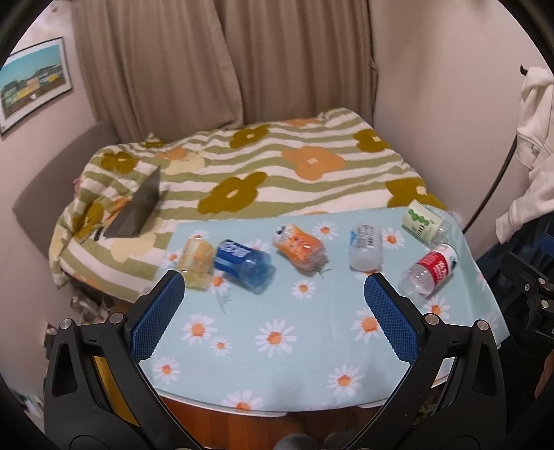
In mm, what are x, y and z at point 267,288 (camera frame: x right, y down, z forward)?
(-15, 137, 363)

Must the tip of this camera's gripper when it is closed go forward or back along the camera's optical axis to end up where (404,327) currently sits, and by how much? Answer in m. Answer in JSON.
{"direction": "back", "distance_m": 0.064}

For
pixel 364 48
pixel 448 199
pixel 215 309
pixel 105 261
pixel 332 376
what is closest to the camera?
pixel 332 376

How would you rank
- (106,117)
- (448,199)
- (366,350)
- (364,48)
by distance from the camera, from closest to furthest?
(366,350), (448,199), (364,48), (106,117)

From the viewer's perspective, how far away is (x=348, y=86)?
1.330m

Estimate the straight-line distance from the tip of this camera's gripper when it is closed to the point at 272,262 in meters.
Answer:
0.279

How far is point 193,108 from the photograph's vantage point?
4.428ft

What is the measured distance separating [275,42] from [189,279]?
1461 mm

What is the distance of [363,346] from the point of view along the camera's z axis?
0.261 metres

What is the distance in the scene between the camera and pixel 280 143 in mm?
1066

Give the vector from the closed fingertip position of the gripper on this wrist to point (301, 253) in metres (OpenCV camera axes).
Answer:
(0.043, 0.034, 0.220)

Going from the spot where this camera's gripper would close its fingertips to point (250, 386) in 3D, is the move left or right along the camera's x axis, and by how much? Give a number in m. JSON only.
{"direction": "left", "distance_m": 0.037}

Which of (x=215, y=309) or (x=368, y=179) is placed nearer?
(x=215, y=309)

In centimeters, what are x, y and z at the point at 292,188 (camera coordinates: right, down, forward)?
(6.3, -9.0, 82.4)

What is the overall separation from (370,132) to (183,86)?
128.5 centimetres

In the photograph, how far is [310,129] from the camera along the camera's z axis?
1255mm

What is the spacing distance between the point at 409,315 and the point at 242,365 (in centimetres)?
29.4

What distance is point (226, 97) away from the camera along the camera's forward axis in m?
1.266

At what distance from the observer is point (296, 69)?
4.087 feet

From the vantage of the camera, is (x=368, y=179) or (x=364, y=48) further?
(x=364, y=48)

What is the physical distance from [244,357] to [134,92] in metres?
1.810

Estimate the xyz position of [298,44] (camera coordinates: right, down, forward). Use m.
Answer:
(0.155, -1.127, 1.109)

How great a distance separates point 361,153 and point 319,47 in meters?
0.885

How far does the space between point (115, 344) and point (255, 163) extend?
3.145ft

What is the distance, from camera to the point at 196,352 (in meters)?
0.280

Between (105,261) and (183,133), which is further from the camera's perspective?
(183,133)

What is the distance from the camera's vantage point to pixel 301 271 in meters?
0.381
